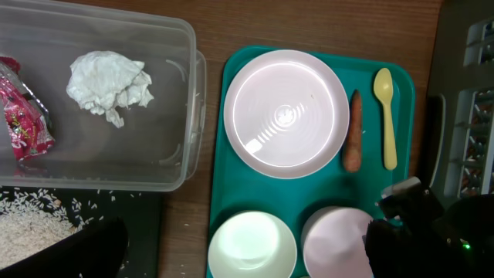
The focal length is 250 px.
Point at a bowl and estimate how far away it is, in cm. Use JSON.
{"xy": [252, 245], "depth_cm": 37.4}
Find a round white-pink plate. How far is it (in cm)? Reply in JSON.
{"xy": [287, 114], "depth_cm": 37.8}
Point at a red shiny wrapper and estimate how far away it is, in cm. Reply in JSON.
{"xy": [32, 139], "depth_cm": 31.2}
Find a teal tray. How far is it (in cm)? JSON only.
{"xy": [245, 190], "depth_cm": 37.9}
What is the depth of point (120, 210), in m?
0.355
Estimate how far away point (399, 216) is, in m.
0.273
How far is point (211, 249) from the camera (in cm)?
33.5
